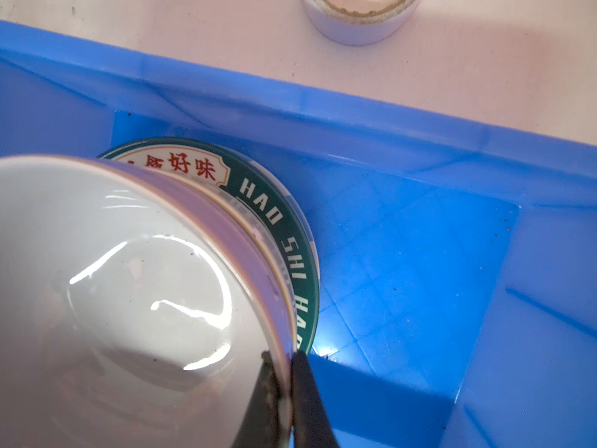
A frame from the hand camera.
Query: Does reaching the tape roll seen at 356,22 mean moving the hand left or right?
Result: Right
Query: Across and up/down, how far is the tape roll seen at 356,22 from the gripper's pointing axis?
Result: Right 0.050m, up 0.124m
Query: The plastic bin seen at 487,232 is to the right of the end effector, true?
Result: Yep
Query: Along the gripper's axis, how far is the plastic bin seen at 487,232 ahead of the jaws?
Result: 0.104m
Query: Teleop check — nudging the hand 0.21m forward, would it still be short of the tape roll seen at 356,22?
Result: Nope
